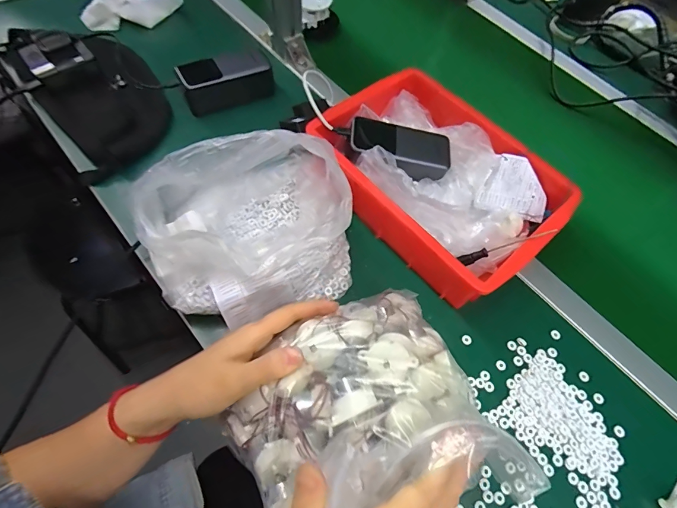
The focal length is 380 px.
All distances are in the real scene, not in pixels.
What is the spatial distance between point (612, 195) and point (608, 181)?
3.5cm

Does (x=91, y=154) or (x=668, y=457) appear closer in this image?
(x=668, y=457)

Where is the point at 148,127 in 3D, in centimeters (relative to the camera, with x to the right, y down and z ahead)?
(-24.9, -16.7, 52.6)

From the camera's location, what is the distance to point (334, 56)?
0.70 meters

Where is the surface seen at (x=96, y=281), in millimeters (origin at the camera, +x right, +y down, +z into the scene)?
(-458, 53, 766)

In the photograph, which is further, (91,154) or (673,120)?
(673,120)

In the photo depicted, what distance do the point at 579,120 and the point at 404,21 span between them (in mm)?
446

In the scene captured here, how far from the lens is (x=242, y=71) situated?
557 millimetres

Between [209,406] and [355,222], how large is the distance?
272mm

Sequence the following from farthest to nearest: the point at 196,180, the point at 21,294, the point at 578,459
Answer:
the point at 21,294
the point at 578,459
the point at 196,180

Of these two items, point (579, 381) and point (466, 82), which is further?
point (466, 82)

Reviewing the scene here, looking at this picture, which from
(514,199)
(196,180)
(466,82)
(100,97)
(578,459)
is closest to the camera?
(196,180)

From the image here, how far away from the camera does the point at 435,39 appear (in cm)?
84.1

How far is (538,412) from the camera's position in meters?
0.39

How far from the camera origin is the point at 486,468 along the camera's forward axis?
1.219ft

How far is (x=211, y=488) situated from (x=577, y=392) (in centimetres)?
54.5

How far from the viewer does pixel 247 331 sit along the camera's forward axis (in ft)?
1.08

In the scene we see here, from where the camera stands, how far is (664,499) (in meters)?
0.36

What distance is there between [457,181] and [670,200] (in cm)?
61.7

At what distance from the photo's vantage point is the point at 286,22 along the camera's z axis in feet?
2.04

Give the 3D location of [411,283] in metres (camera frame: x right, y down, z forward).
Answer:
(0.091, 0.037, 0.463)

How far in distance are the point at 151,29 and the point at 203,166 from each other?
0.52 meters

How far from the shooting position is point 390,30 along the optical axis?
2.743 feet
